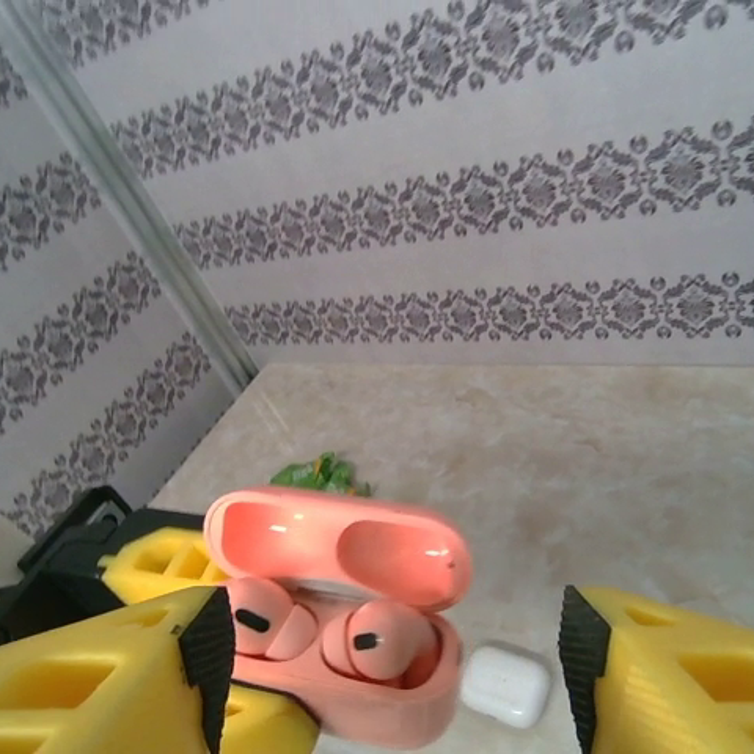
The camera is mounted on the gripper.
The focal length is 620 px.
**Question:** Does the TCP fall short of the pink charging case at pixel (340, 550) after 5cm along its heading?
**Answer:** no

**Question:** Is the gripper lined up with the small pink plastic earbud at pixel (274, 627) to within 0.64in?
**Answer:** no

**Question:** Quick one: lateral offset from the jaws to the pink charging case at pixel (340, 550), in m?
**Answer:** left 0.012m

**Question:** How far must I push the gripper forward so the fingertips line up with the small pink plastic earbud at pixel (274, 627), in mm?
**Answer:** ~23mm

